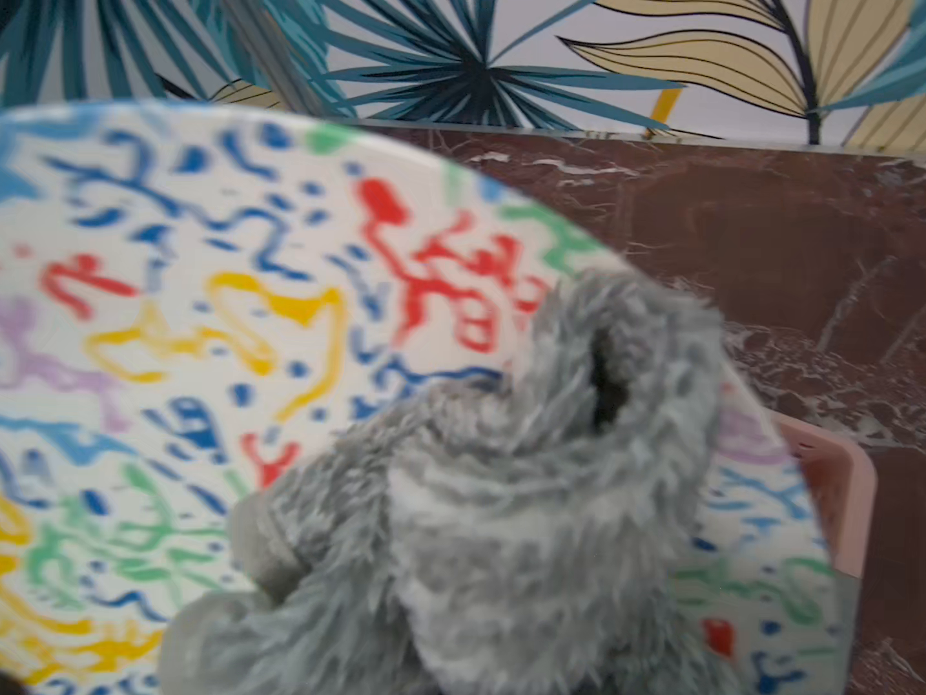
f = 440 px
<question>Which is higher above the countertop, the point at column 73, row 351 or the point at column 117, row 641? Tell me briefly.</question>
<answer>It's the point at column 73, row 351.</answer>
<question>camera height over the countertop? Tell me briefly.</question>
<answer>The camera is at 13.4 inches.</answer>
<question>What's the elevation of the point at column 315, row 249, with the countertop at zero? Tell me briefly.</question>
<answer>Its height is 11.5 inches.</answer>
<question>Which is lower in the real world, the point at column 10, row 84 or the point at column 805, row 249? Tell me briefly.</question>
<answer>It's the point at column 805, row 249.</answer>
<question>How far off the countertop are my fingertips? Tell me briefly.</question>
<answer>The drop is 9.3 inches.</answer>
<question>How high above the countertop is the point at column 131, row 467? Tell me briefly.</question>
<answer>Its height is 10.7 inches.</answer>
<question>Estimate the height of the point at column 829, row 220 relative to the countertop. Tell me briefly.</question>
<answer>It's 0.0 inches up.</answer>
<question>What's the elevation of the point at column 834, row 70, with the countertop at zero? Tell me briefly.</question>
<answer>It's 1.9 inches up.</answer>
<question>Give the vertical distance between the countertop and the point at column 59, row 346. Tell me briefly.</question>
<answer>Its height is 11.5 inches.</answer>
